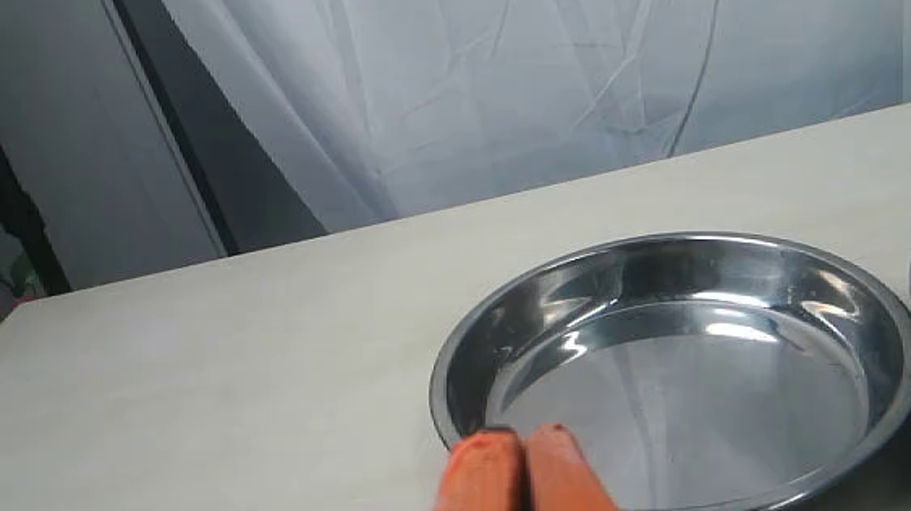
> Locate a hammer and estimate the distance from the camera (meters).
not in frame
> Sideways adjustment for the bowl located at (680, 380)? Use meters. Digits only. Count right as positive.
+0.085
